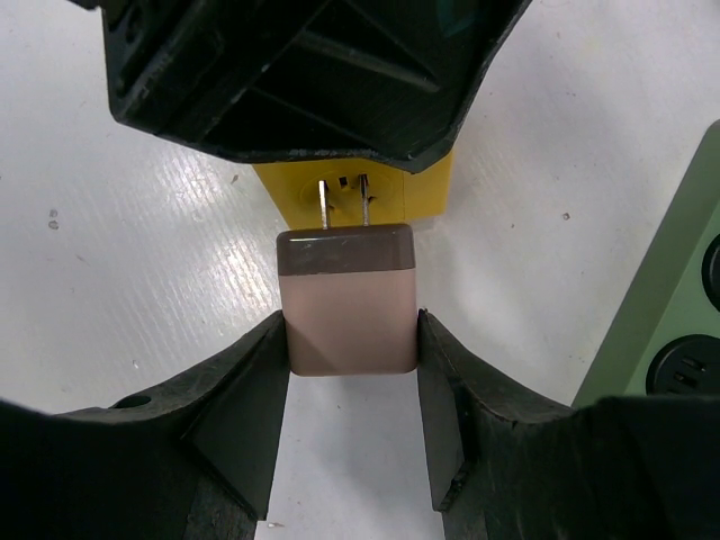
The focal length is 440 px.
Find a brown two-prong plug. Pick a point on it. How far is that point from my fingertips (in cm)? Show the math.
Where the fingertips would meet: at (352, 322), depth ≈ 14.9 cm
Brown two-prong plug: at (345, 276), depth ≈ 12.8 cm
Ahead = object depth - fingertip depth = 12.8 - 14.9 = -2.1 cm
Right of the fingertips ≈ -0.1 cm
Down from the fingertips ≈ -1.6 cm
Straight-line distance = √(ahead² + right² + down²) = √((-2.1)² + (-0.1)² + (-1.6)²) = 2.6 cm
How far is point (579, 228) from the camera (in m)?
0.186
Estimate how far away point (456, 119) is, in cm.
10.3
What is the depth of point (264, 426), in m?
0.110
